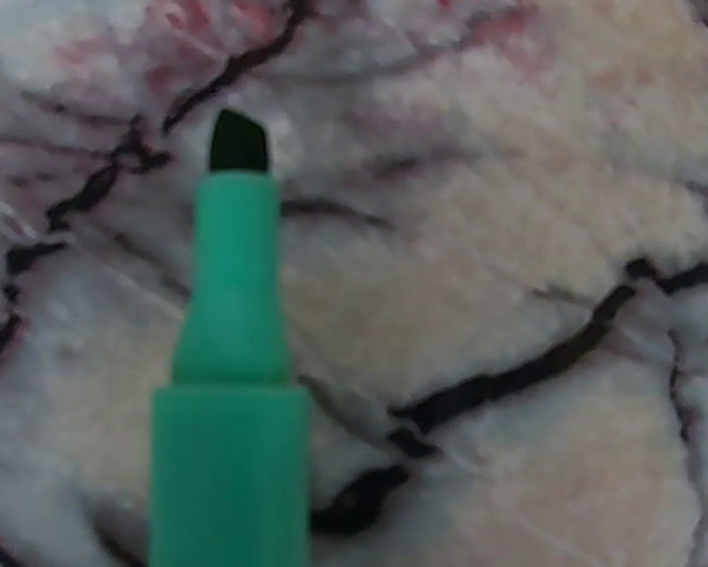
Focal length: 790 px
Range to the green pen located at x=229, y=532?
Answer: about 61 mm
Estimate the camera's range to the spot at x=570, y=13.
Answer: about 105 mm
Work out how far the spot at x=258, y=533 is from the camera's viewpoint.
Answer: about 61 mm
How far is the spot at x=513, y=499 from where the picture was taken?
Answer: about 98 mm
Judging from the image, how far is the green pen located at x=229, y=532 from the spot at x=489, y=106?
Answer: about 66 mm
